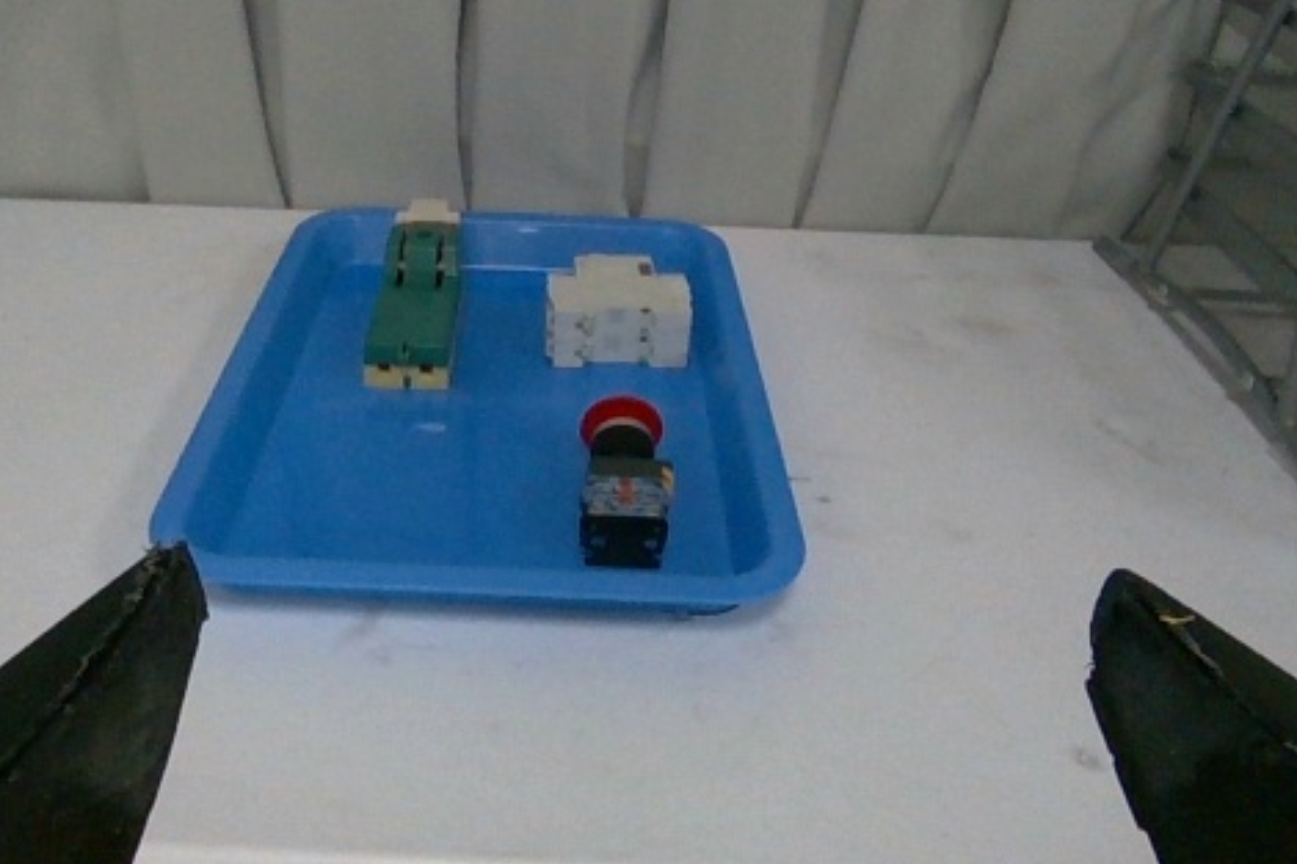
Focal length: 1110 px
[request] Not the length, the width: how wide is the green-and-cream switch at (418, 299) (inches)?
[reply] 1.7 in
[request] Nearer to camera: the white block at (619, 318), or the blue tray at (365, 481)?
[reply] the blue tray
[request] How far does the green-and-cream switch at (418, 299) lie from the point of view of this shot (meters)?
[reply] 0.603 m
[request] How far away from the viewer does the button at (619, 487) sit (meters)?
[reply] 0.468 m
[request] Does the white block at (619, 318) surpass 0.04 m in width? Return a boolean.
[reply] true
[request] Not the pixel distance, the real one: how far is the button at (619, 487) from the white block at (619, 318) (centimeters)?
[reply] 14.5 cm
